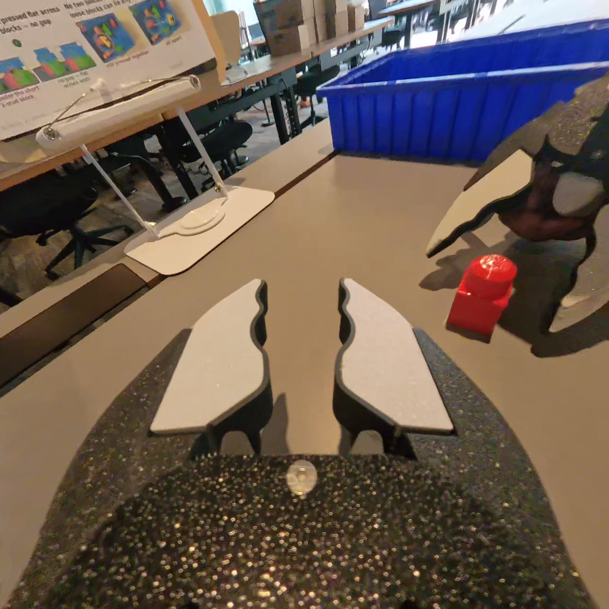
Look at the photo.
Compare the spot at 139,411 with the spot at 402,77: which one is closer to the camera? The spot at 139,411
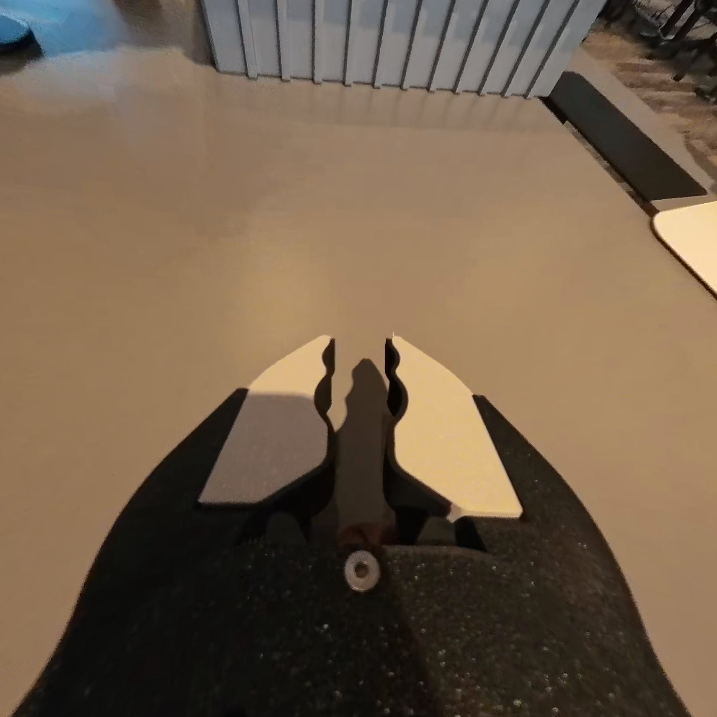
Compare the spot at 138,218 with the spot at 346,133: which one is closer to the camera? The spot at 138,218
